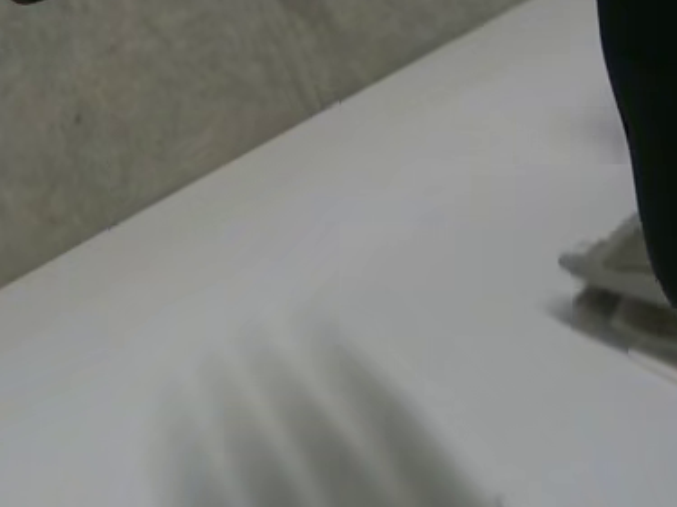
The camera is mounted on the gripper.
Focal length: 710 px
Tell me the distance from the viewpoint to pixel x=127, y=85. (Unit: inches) Estimated at 25 in.
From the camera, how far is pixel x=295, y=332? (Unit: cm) I'd say 36 cm.
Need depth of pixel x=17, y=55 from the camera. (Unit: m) Close to 0.60 m.
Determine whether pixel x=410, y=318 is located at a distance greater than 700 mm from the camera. No.
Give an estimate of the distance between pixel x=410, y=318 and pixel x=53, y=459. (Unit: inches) Around 8 in.
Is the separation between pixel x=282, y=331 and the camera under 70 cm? Yes.
